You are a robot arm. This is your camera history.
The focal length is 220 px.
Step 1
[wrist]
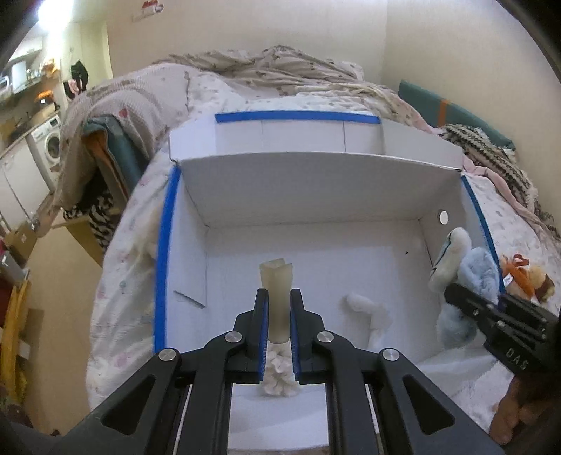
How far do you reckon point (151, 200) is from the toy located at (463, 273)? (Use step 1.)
18.3 inches

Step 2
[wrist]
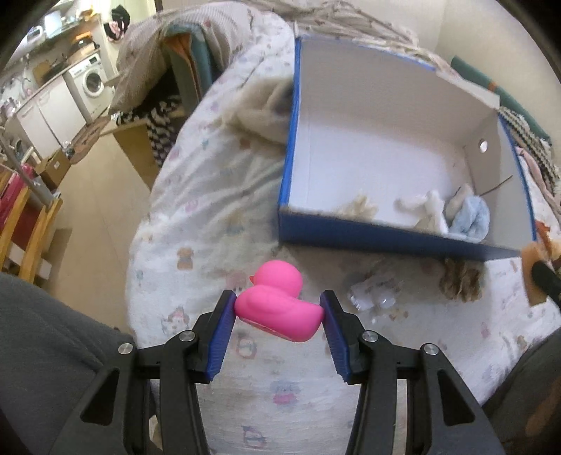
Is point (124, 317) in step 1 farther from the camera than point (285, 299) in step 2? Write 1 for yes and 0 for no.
1

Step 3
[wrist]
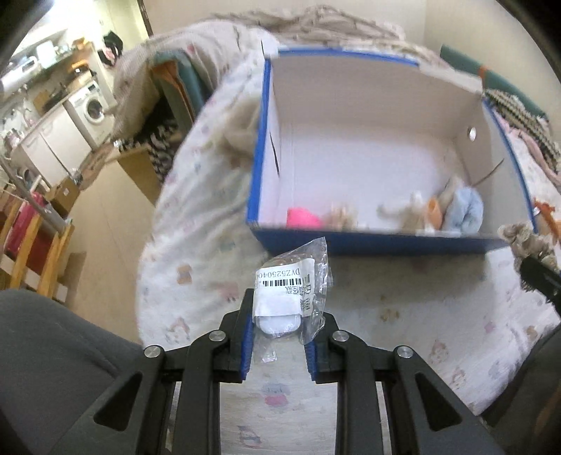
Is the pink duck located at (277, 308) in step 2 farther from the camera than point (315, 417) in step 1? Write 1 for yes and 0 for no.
0

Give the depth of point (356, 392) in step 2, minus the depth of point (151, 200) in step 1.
-8.0 inches

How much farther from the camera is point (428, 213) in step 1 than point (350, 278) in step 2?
2.3 inches

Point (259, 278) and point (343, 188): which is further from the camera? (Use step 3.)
Point (343, 188)

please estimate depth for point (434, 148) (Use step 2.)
10.6 inches

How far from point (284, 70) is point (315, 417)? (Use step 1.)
57.9 inches

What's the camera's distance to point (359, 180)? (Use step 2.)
10.2 inches

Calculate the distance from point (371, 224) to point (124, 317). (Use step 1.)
14.6 inches

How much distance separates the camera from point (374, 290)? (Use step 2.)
8.0 inches

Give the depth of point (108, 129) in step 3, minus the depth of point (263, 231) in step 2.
62.6 inches

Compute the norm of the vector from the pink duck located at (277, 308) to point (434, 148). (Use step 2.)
14.3 inches

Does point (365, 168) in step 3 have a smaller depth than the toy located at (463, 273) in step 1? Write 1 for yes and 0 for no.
0

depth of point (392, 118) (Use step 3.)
10.8 inches

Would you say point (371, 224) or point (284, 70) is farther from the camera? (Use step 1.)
Point (284, 70)

